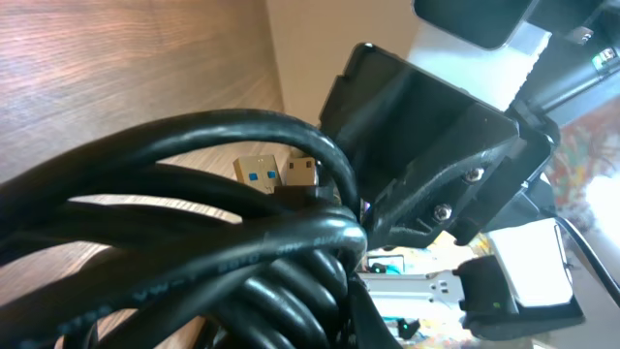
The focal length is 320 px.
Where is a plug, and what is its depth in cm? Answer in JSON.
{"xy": [257, 174], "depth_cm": 10.0}
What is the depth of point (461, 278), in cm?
42.5
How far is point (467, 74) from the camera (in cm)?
12.8
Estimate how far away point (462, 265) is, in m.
0.438
